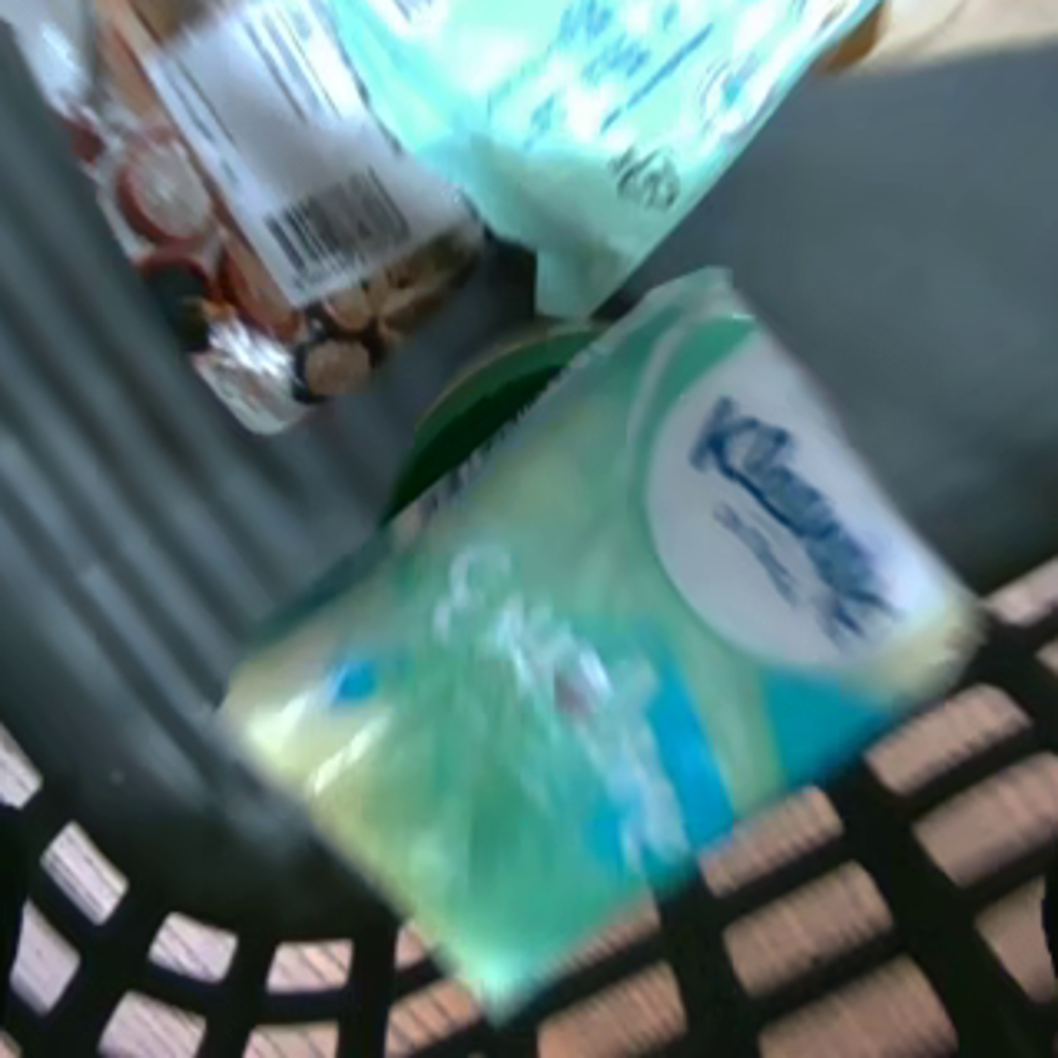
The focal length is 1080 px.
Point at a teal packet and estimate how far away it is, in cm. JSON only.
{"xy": [641, 621], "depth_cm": 11.6}
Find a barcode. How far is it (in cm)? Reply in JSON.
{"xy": [346, 223], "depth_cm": 18.8}
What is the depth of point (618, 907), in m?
0.122
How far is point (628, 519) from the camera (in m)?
0.116
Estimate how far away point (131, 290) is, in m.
0.220
